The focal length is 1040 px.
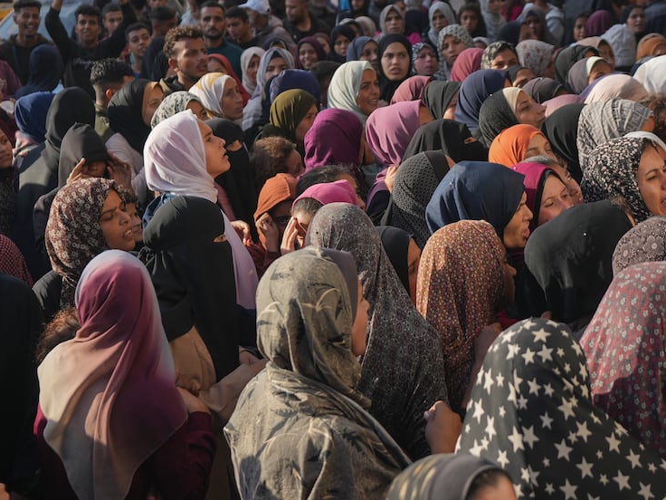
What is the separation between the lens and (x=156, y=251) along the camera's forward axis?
354 centimetres

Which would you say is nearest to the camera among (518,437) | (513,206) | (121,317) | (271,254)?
(518,437)

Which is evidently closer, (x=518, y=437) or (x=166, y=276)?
(x=518, y=437)

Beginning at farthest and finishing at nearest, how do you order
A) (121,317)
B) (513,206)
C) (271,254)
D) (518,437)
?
(271,254), (513,206), (121,317), (518,437)

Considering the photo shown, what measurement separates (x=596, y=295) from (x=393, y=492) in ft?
4.04

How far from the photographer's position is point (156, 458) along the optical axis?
2.74 metres

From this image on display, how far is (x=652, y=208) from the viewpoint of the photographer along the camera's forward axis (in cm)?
343

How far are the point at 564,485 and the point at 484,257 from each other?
3.63 feet

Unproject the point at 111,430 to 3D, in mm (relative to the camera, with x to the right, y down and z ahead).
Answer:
(-550, 448, 2692)

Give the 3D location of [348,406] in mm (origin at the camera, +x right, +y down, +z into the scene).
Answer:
(38, 354, 2409)

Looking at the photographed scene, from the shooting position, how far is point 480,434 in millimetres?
2219

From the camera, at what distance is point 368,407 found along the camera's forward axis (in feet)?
8.63

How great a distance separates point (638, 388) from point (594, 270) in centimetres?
78

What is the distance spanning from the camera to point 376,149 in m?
5.19

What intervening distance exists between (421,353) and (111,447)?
0.83 m

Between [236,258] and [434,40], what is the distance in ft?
17.3

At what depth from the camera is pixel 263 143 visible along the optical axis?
5.01 metres

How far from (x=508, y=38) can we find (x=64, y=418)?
632 centimetres

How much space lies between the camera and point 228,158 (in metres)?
4.82

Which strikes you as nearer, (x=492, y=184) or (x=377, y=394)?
(x=377, y=394)

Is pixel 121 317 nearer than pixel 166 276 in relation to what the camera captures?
Yes

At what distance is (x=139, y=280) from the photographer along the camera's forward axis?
9.16ft

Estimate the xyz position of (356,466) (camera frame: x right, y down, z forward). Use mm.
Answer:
(52, 466, 2290)
